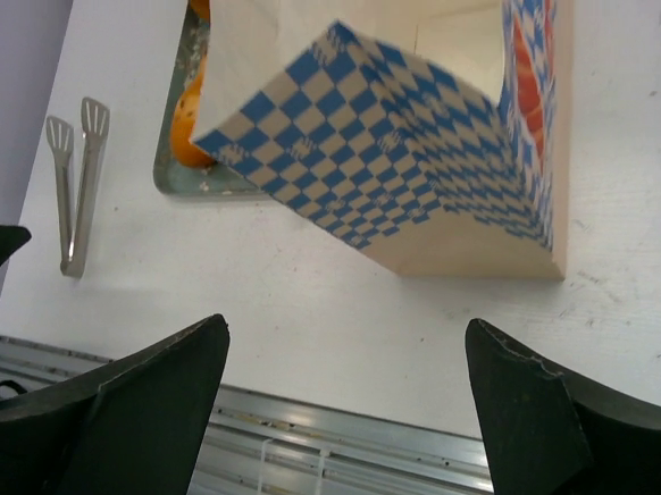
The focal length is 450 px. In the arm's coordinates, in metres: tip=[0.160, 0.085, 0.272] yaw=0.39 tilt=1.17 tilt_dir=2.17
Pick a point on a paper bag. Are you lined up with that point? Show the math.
Paper bag: at (429, 164)
Going straight down, the gripper lands at: (490, 362)
Offset right in the picture ≈ 0.004 m
Offset up in the picture ≈ 0.101 m
Picture right, in the arm's axes = (cos(yaw), sin(yaw)) = (cos(0.39), sin(0.39)) = (0.925, 0.380)
Picture up, in the arm's axes = (-sin(yaw), cos(yaw)) = (-0.380, 0.925)
Move = offset right × picture right + offset up × picture up = 0.004 × (0.925, 0.380) + 0.101 × (-0.380, 0.925) = (-0.035, 0.095) m
Goal = tip + move = (0.160, 0.085) + (-0.035, 0.095) = (0.125, 0.180) m
Length of the move = √((-0.035)² + 0.095²) = 0.101 m
Lined up (within 0.02 m)? 0.101 ≥ 0.02, so no
